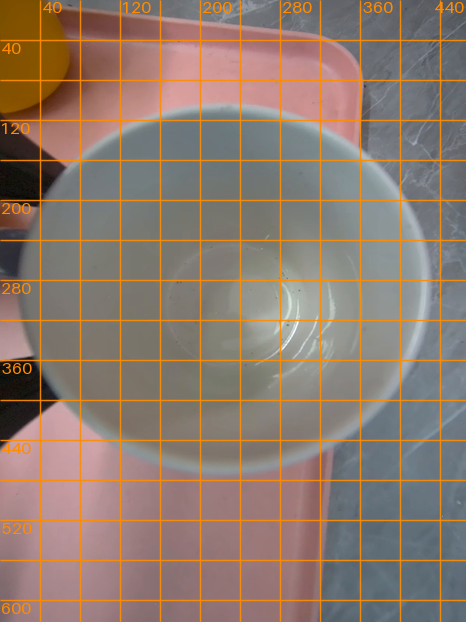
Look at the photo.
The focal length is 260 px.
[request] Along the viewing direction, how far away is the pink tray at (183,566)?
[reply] 5.3 inches.
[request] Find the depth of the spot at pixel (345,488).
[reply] 5.5 inches.
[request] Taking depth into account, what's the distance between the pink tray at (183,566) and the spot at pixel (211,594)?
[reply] 0.7 inches.
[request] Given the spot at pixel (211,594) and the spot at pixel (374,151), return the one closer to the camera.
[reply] The spot at pixel (211,594).
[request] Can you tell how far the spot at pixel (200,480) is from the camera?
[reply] 5.4 inches.
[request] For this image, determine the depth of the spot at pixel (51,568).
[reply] 5.4 inches.
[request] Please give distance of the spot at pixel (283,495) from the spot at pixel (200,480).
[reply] 1.5 inches.
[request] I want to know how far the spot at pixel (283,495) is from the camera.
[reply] 5.4 inches.
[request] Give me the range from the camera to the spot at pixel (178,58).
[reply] 6.3 inches.
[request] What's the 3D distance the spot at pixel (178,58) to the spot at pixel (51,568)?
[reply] 11.5 inches.
